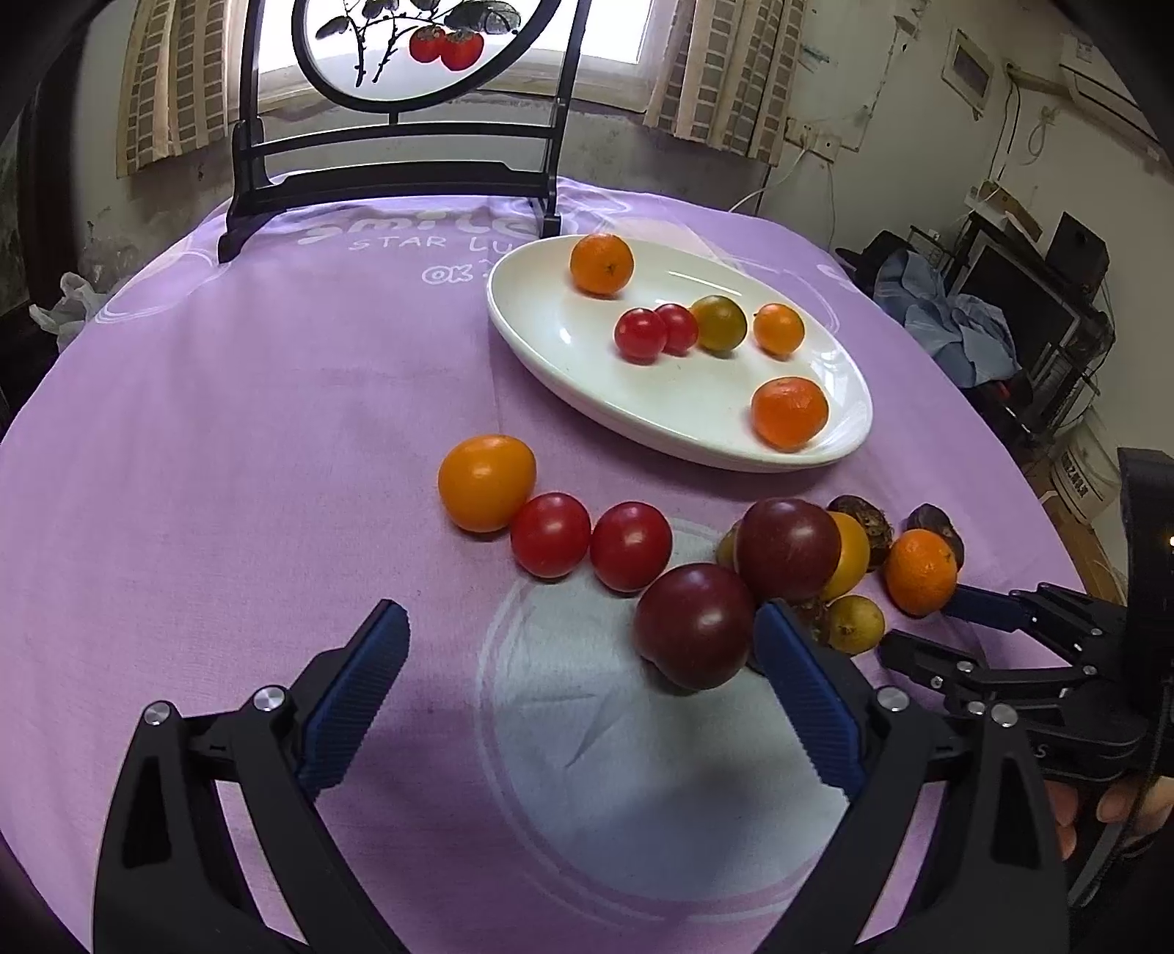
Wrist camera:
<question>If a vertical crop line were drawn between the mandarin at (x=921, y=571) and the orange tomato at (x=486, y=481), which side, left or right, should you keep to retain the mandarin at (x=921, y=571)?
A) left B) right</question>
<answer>B)</answer>
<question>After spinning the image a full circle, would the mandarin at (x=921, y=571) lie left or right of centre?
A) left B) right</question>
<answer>B)</answer>
